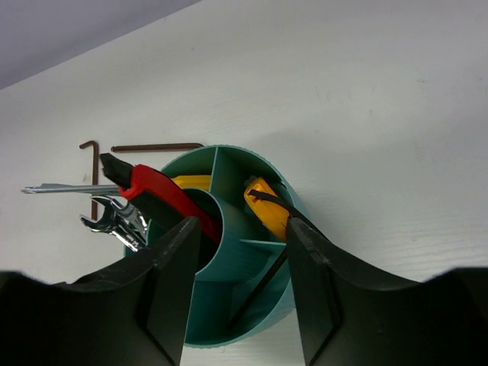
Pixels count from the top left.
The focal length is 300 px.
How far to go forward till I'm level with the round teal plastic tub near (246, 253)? 23 mm forward.
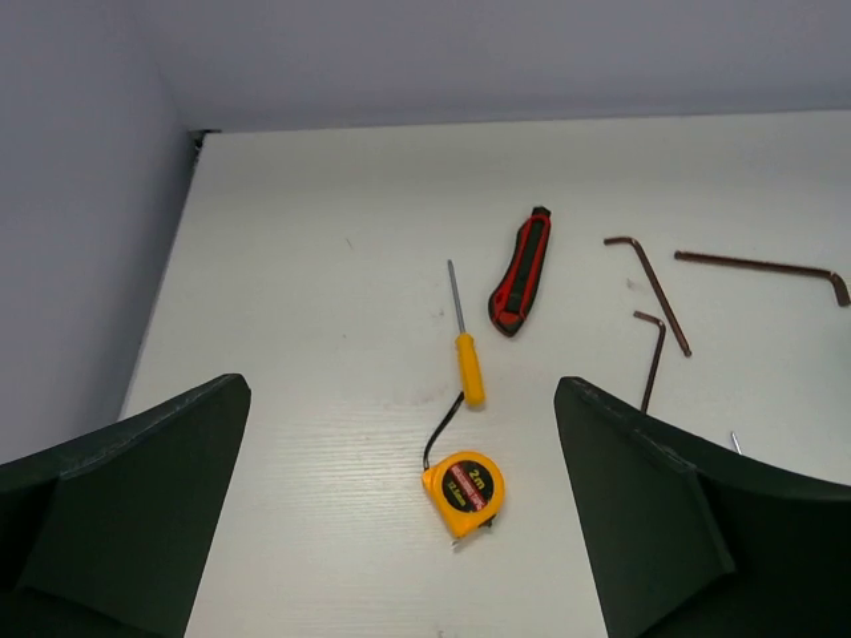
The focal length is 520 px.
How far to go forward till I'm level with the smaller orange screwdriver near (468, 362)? 185 mm forward.
